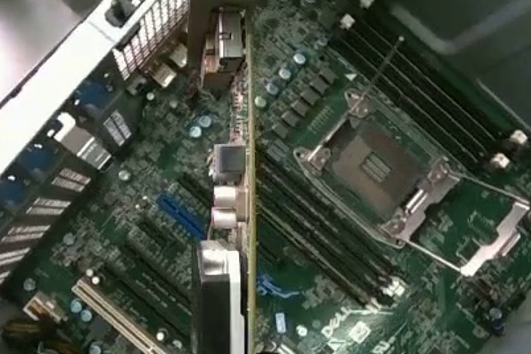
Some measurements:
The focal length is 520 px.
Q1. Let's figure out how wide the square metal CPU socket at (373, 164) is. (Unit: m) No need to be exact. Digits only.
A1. 0.05

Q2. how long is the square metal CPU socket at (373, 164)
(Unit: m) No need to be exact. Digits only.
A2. 0.07

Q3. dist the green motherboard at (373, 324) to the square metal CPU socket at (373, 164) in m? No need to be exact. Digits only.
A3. 0.11

